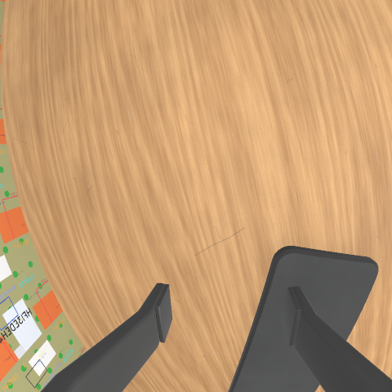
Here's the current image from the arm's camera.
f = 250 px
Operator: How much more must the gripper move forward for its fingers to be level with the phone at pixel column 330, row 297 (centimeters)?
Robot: 1.6 centimeters.
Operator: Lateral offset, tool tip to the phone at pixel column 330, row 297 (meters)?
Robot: Right: 0.063 meters.
